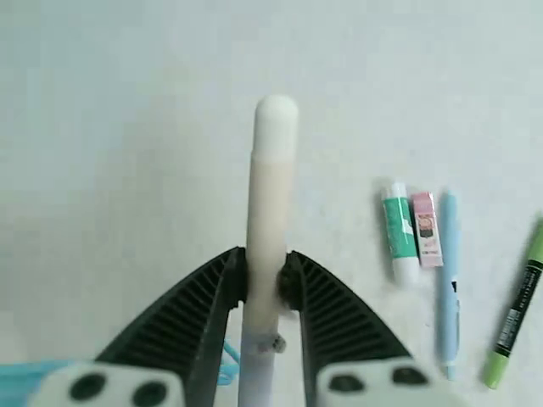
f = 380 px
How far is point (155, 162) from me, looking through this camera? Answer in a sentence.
It's about 14.1 inches away.
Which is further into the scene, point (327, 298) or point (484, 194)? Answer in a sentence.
That's point (484, 194).
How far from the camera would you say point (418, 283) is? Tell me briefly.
12.2 inches.
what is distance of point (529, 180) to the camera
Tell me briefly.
Estimated at 12.3 inches.
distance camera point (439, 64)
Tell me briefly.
Approximately 13.3 inches.
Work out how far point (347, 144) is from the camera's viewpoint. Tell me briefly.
13.3 inches, roughly.
